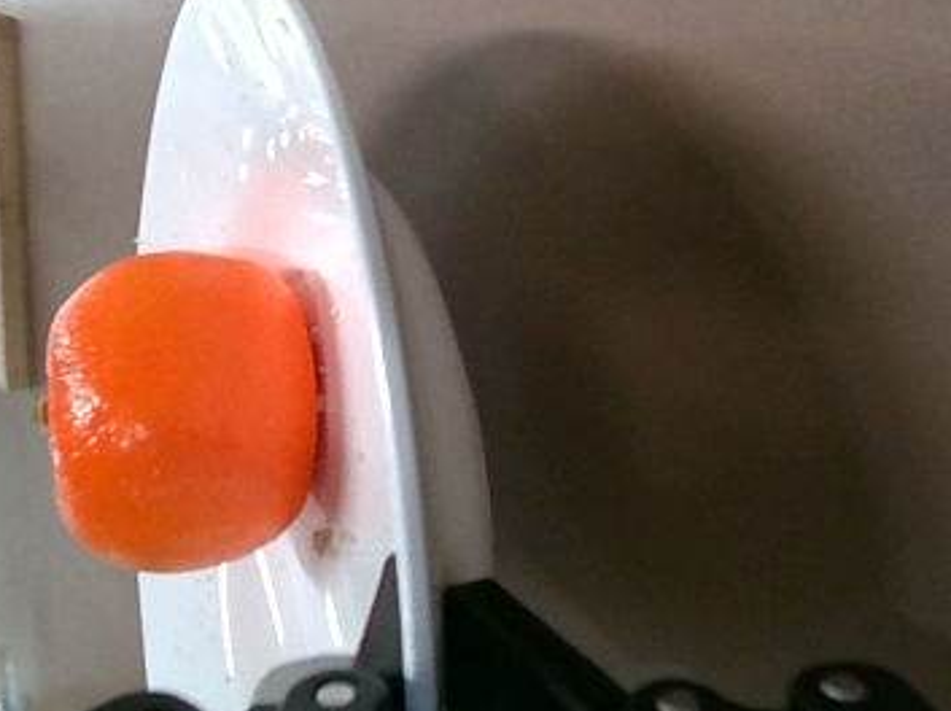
Question: Would a 3.9cm slot accommodate the orange widthwise? Answer yes or no.
Answer: no

